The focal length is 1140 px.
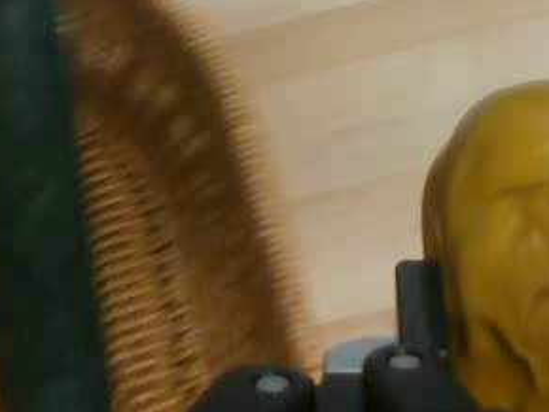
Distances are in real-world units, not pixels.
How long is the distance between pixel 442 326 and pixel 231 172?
247 millimetres

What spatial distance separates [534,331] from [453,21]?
303 millimetres

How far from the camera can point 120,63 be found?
427 mm

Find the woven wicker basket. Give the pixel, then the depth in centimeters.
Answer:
(178, 174), 42.3 centimeters

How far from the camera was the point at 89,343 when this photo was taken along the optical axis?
0.367 m

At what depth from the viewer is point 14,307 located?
361 millimetres

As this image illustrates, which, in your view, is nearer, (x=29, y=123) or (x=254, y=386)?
(x=254, y=386)

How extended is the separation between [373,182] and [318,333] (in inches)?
2.34

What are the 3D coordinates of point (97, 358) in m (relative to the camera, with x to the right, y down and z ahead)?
(-0.054, 0.047, 0.368)

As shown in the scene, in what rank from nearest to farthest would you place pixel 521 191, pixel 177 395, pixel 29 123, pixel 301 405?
pixel 301 405 < pixel 521 191 < pixel 29 123 < pixel 177 395

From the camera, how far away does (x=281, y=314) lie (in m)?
0.388

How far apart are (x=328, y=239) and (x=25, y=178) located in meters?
0.118

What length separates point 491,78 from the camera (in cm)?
42.9

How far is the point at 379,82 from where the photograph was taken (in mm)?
437

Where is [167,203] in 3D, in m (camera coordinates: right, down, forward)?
(-0.039, -0.001, 0.426)

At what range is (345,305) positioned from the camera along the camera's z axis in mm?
418

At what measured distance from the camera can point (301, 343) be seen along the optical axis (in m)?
0.377

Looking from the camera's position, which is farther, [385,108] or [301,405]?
[385,108]
